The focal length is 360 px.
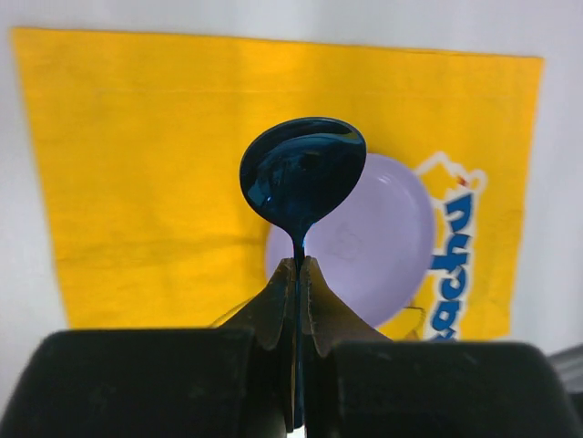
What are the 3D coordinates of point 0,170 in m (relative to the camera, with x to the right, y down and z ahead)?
(-0.225, -0.038, 0.267)

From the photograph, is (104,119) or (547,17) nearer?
(104,119)

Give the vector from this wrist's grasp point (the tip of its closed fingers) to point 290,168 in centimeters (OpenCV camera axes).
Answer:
(-0.3, -3.6, -3.1)

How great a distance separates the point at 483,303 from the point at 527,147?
0.714ft

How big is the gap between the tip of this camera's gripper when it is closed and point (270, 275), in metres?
0.20

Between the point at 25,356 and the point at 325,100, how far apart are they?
13.90 inches

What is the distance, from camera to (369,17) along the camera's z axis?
34.3 cm

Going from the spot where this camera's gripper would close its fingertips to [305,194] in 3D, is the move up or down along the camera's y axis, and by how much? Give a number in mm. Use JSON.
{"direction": "up", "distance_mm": 28}

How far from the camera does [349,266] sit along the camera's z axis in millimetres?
397

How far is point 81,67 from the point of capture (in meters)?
0.27

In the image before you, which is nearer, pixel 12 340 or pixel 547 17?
pixel 12 340

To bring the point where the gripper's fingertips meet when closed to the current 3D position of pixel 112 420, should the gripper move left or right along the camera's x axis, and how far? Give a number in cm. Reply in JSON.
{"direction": "left", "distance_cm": 1.6}

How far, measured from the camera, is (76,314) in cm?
30.9

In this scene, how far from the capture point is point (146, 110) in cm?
29.2

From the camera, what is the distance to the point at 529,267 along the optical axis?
0.52 metres

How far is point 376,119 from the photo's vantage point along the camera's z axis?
0.37 metres

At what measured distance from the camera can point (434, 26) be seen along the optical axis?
370mm

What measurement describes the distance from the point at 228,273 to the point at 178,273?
0.05 meters

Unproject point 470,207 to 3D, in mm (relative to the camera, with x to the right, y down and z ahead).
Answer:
(218, -15, 444)

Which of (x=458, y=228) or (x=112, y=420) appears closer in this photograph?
(x=112, y=420)

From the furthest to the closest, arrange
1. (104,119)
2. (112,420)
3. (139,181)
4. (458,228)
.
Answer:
(458,228) → (139,181) → (104,119) → (112,420)

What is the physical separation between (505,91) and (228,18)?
13.08 inches

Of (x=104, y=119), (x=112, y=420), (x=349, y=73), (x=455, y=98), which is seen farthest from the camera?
(x=455, y=98)

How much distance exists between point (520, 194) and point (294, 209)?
0.46 metres

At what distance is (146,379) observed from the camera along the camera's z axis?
31 millimetres

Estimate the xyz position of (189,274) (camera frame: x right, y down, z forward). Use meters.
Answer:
(-0.101, 0.052, 0.337)

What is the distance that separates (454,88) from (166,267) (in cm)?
35.8
